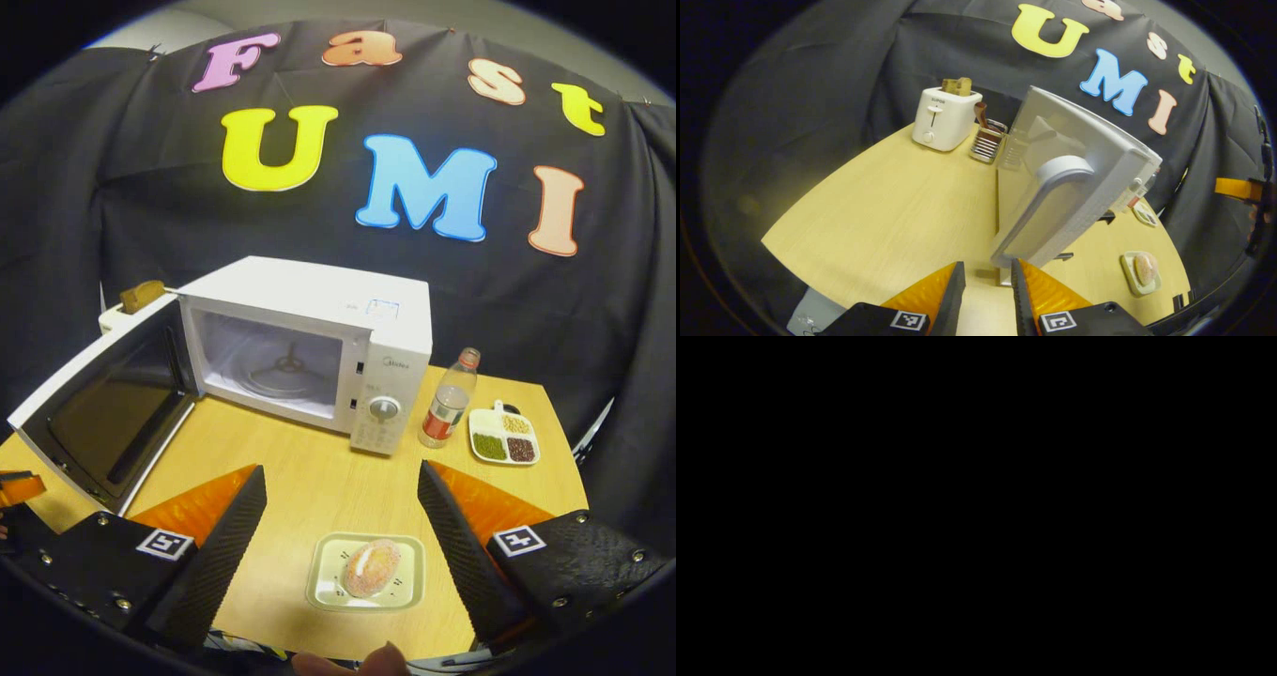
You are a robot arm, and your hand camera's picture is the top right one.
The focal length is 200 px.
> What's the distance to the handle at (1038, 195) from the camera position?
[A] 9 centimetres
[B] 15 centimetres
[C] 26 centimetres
B
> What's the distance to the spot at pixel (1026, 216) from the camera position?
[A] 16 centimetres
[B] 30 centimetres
A
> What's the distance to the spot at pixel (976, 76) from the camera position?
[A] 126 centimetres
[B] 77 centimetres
B
